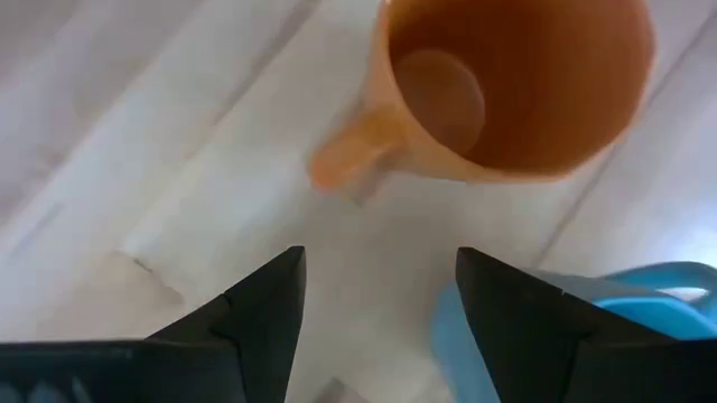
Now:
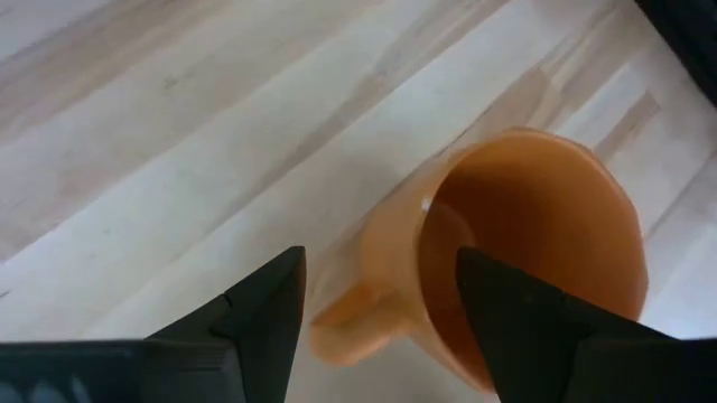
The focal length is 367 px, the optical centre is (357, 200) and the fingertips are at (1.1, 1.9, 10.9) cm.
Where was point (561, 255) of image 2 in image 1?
[561, 62]
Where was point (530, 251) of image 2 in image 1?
[531, 72]
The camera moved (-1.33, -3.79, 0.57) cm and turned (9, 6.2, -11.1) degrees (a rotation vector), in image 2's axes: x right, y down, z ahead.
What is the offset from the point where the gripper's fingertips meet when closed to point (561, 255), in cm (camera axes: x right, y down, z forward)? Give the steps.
Same point in image 1: (561, 62)
Lens distortion: small
Corrected for the turn = (561, 62) rotated by (-9, -6.2, 11.1) degrees = (521, 164)
Shift in y = 164 - 255 = -91 px
Pixels from centre = 164 - 200 = -36 px
Depth = (focal length · move down - pixels from centre · move ahead) / shift = (367 · (-3.79) - (-36) · 0.57) / (-91) = (-1390.93 - (-20.52)) / (-91) = -1370.41 / (-91) = 15.1 cm
Right of the camera = (x - centre x) · depth / focal length = (561 - 357) · 15.1 / 367 = 8.4 cm
Down from the camera = (y - centre y) · depth / focal length = (255 - 200) · 15.1 / 367 = 2.3 cm
From the fingertips = (right, down, depth) - fingertips = (8.4, 2.3, 15.1) - (1.1, 1.9, 10.9) = (7.3, 0.4, 4.2) cm
Between the fingers? no
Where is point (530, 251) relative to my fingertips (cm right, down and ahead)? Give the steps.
Same point in image 1: (531, 72)
Lens distortion: small
Corrected for the turn = (531, 72) rotated by (-9, -6.2, 11.1) degrees = (494, 167)
Shift in y = 167 - 251 = -84 px
Pixels from centre = 167 - 200 = -33 px
Depth = (focal length · move down - pixels from centre · move ahead) / shift = (367 · (-3.79) - (-33) · 0.57) / (-84) = (-1390.93 - (-18.81)) / (-84) = -1372.12 / (-84) = 16.3 cm
Right of the camera = (x - centre x) · depth / focal length = (530 - 357) · 16.3 / 367 = 7.7 cm
Down from the camera = (y - centre y) · depth / focal length = (251 - 200) · 16.3 / 367 = 2.3 cm
From the fingertips = (right, down, depth) - fingertips = (7.7, 2.3, 16.3) - (1.1, 1.9, 10.9) = (6.6, 0.4, 5.4) cm
Between the fingers? no
